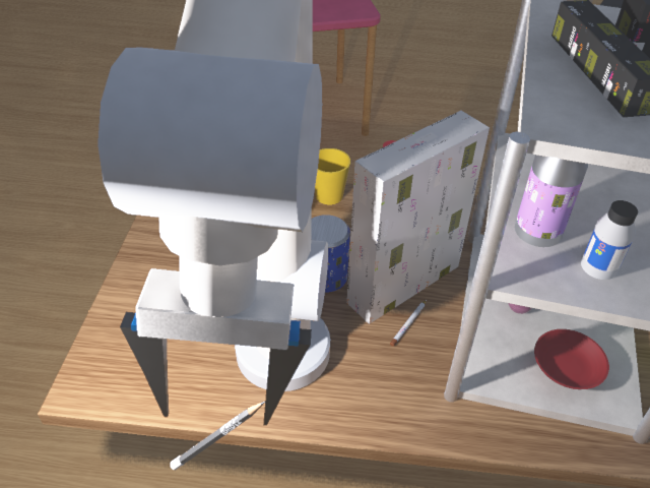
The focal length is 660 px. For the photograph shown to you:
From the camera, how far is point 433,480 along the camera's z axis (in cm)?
148.4

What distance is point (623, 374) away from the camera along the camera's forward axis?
944 mm

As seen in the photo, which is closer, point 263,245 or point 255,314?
point 263,245

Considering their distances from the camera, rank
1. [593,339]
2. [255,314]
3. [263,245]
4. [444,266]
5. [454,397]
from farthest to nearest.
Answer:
1. [444,266]
2. [593,339]
3. [454,397]
4. [255,314]
5. [263,245]

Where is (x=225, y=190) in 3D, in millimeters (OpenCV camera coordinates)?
(-57, -31, 382)

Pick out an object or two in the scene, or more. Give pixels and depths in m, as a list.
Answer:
- bowl (571, 359): 0.958 m
- pen (407, 323): 1.019 m

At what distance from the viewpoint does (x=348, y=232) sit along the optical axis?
1.02 m

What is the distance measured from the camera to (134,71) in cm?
38.2

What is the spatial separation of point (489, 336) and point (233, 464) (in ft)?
2.56

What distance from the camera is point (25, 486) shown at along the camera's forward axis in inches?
57.88

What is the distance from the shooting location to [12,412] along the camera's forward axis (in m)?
1.60

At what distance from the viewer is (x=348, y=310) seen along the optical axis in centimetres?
104.6

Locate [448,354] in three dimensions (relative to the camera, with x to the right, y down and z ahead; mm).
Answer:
(186, 166, 987)

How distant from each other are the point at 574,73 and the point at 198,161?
1.655 feet

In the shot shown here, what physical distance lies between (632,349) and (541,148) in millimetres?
502

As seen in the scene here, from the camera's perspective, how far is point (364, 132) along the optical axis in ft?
7.99

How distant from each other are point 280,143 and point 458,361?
0.57 meters

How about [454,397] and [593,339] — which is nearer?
[454,397]
